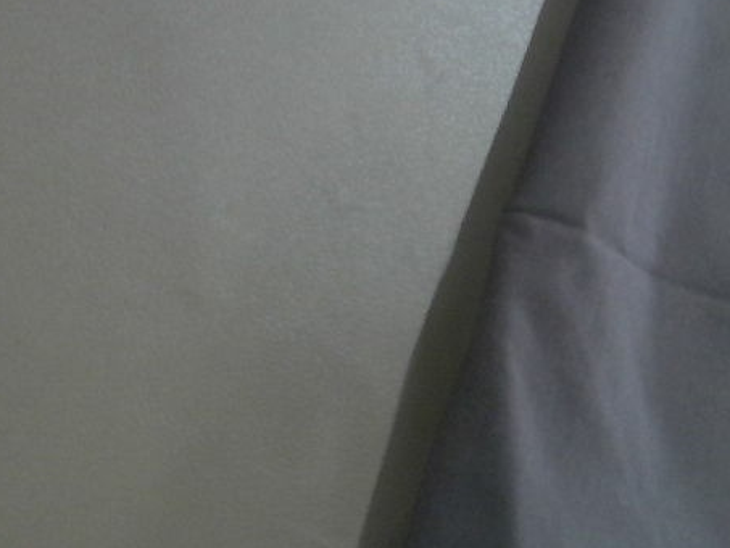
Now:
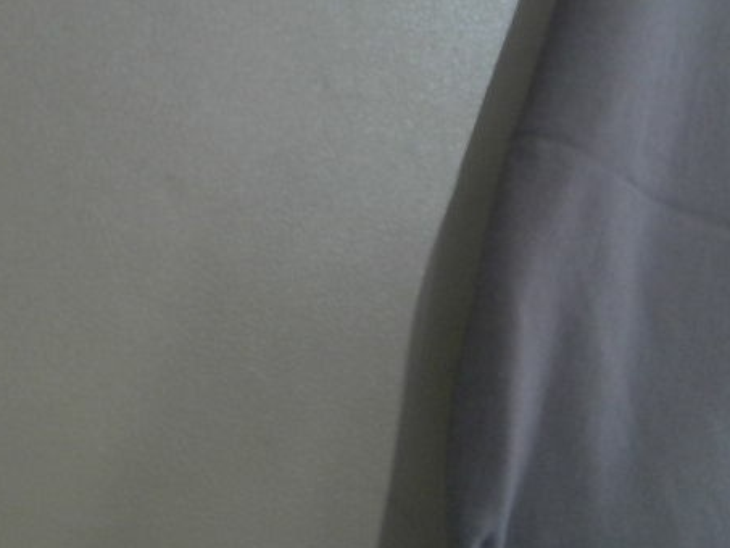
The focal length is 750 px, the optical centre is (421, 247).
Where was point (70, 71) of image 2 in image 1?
[97, 197]
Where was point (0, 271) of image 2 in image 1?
[32, 384]
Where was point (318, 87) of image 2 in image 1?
[323, 200]
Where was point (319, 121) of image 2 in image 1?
[324, 232]
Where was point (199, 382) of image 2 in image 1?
[211, 480]
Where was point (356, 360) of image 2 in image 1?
[356, 452]
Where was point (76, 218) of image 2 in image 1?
[101, 332]
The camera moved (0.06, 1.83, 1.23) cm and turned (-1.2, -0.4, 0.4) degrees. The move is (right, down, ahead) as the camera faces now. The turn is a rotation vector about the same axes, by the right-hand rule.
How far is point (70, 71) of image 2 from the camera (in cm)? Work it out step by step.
Same point in image 1: (97, 197)
Lens distortion: small
Without the rotation = (97, 197) rotated by (1.2, 0.4, -0.4) degrees = (102, 184)
Shift in y = 184 - 71 = 113 px
Pixels from centre = 184 - 247 = -63 px
Depth = (focal length * move down - pixels from centre * move ahead) / shift = (750 * 1.83 - (-63) * 1.23) / 113 = (1372.5 - (-77.49)) / 113 = 1449.99 / 113 = 12.8 cm
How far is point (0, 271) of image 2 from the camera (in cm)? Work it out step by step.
Same point in image 1: (32, 384)
Lens distortion: small
Without the rotation = (32, 384) rotated by (1.2, 0.4, -0.4) degrees = (41, 370)
Shift in y = 370 - 271 = 99 px
Pixels from centre = 370 - 247 = 123 px
Depth = (focal length * move down - pixels from centre * move ahead) / shift = (750 * 1.83 - 123 * 1.23) / 99 = (1372.5 - 151.29) / 99 = 1221.21 / 99 = 12.3 cm
